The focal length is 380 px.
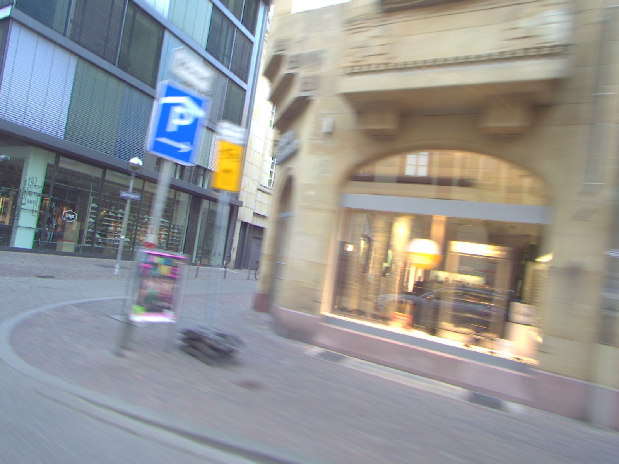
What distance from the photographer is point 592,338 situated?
493 centimetres

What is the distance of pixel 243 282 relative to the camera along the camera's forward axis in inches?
694

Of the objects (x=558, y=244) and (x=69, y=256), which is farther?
(x=69, y=256)

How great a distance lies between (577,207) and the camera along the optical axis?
5167 mm

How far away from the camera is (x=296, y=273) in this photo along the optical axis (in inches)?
267

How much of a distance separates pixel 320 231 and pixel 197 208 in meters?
15.8

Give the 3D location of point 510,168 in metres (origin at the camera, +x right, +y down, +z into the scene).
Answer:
(3.45, -1.05, 6.85)

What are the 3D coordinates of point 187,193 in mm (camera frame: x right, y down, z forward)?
(-6584, -1958, 20140)

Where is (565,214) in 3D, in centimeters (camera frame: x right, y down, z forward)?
(333, -22, 520)

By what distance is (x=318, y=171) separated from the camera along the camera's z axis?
6825 millimetres

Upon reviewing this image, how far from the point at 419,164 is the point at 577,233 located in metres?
2.90

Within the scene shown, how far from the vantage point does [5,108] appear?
1230cm

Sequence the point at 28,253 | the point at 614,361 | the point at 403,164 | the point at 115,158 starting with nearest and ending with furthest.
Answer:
the point at 614,361 → the point at 403,164 → the point at 28,253 → the point at 115,158

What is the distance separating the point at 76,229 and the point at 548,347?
17405mm

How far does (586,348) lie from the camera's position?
4.94 m

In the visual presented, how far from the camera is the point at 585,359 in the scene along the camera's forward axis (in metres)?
4.91

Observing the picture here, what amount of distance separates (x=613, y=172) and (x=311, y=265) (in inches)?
170

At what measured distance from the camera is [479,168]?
7095mm

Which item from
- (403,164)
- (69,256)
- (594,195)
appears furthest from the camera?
(69,256)

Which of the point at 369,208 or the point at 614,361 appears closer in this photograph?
the point at 614,361

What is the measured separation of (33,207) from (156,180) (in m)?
5.14

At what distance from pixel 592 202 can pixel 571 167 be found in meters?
0.52

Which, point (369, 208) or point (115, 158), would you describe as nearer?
point (369, 208)
